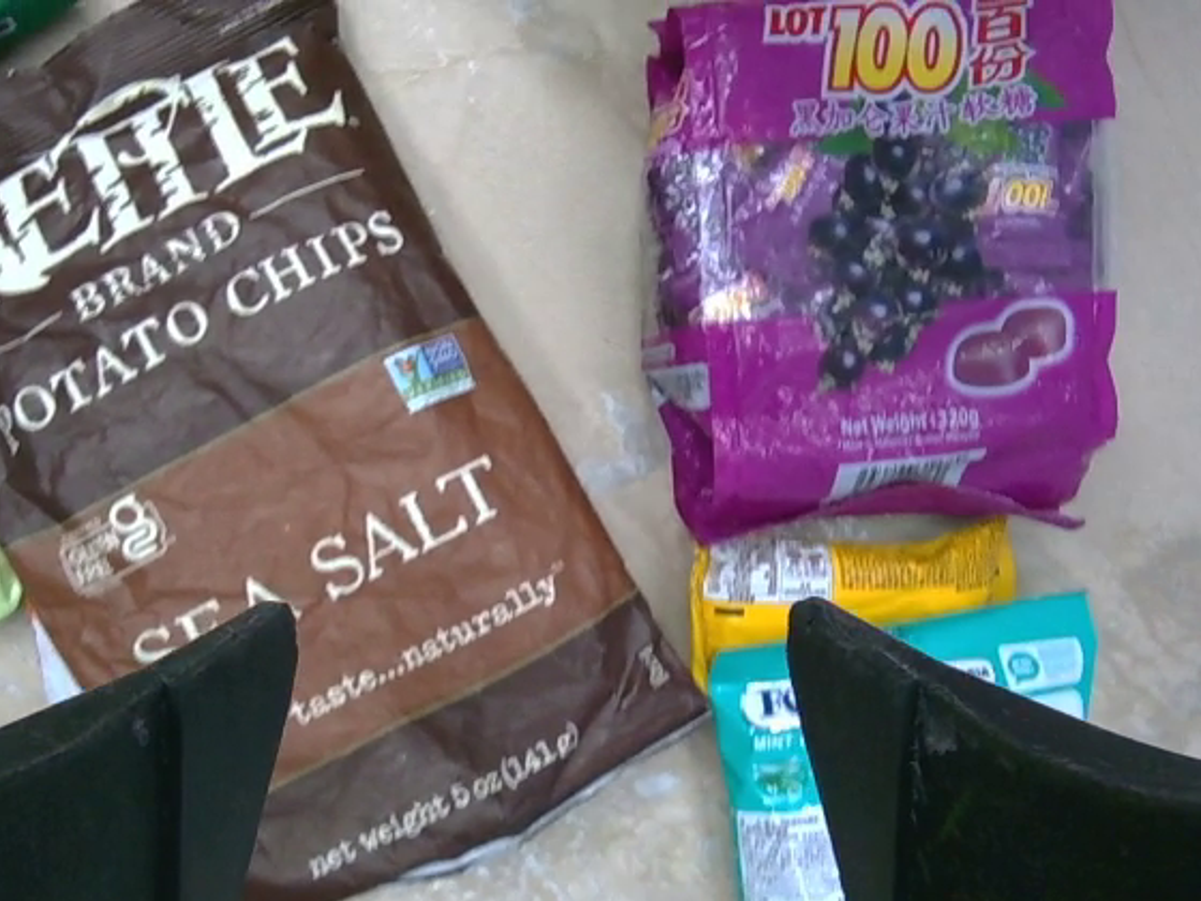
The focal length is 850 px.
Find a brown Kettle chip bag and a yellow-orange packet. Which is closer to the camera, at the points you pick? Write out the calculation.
Brown Kettle chip bag: pixel (275, 451), depth ≈ 24.8 cm
Yellow-orange packet: pixel (854, 575), depth ≈ 27.6 cm
Depths: 24.8 < 27.6
Closer: brown Kettle chip bag
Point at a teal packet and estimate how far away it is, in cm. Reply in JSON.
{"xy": [777, 788], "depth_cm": 27.9}
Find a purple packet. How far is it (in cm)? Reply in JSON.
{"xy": [876, 258], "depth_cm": 24.3}
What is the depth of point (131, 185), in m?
0.251
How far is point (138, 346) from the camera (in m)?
0.245
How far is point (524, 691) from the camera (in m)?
0.253
